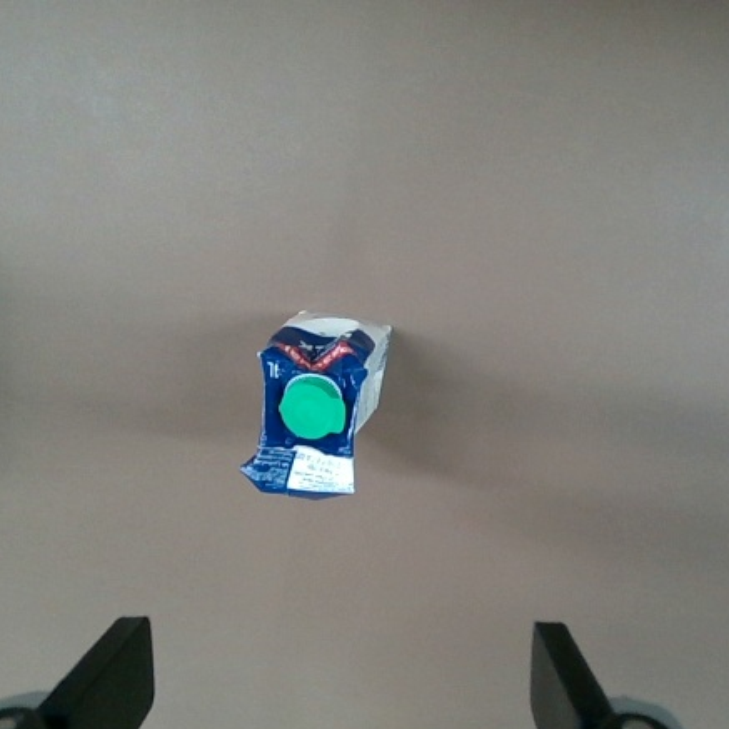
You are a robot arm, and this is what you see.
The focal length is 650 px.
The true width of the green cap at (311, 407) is 3.1 cm.
